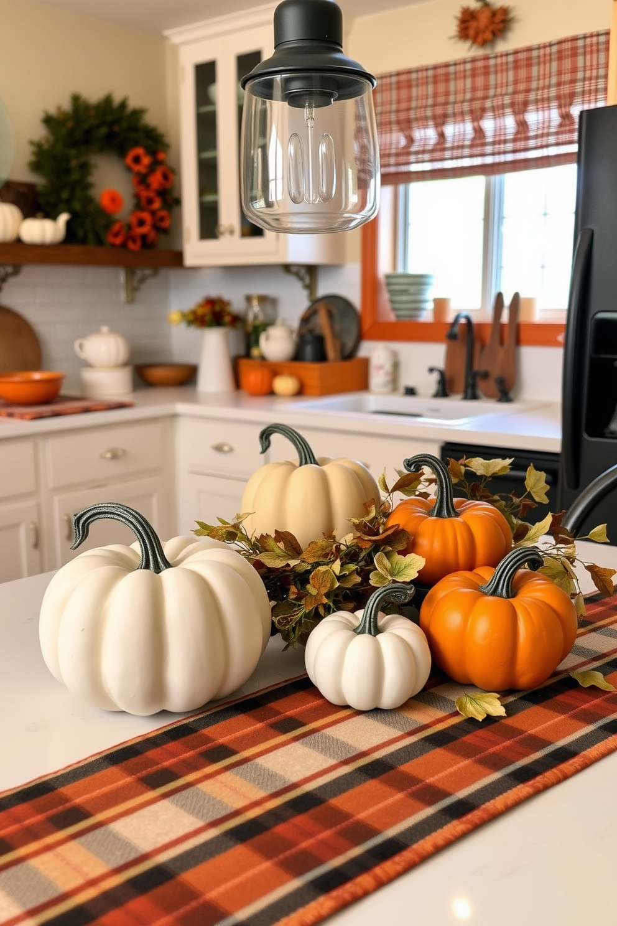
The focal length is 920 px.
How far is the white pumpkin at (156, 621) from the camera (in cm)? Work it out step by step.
Edge pixels: (39, 613), (271, 613)
Physical span ≈ 24.2 cm
Span in the image = 271 − 39 = 232 px
Distance from the camera = focal length × physical span / span in the image = 920 × 24.2 / 232 = 96.0 cm
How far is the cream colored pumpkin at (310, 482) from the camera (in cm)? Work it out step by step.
Edge pixels: (260, 467), (379, 502)
Physical span ≈ 16.6 cm
Span in the image = √((379 − 260)² + (502 − 467)²) = 124 px
Distance from the camera = focal length × physical span / span in the image = 920 × 16.6 / 124 = 123.2 cm
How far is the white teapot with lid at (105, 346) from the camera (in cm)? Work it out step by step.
Edge pixels: (73, 346), (129, 346)
Physical span ≈ 23.3 cm
Span in the image = 129 − 73 = 56 px
Distance from the camera = focal length × physical span / span in the image = 920 × 23.3 / 56 = 382.8 cm
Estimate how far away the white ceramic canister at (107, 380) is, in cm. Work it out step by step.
Edge pixels: (82, 383), (133, 380)
Physical span ≈ 21.3 cm
Span in the image = √((133 − 82)² + (383 − 380)²) = 51 px
Distance from the camera = focal length × physical span / span in the image = 920 × 21.3 / 51 = 384.2 cm
